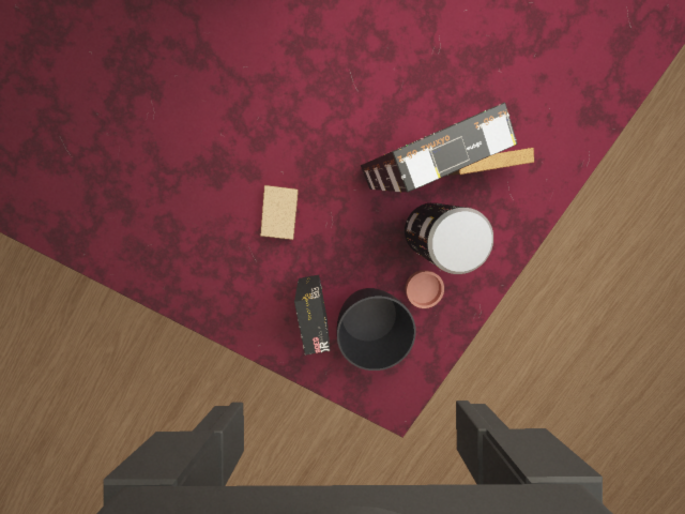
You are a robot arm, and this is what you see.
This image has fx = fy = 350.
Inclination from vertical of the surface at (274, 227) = 90°
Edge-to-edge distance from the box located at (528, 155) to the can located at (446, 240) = 37 mm
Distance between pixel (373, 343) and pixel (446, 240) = 204 mm
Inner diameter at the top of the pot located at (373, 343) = 96 mm
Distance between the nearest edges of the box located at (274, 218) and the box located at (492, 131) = 88 mm
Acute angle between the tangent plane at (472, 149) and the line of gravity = 90°
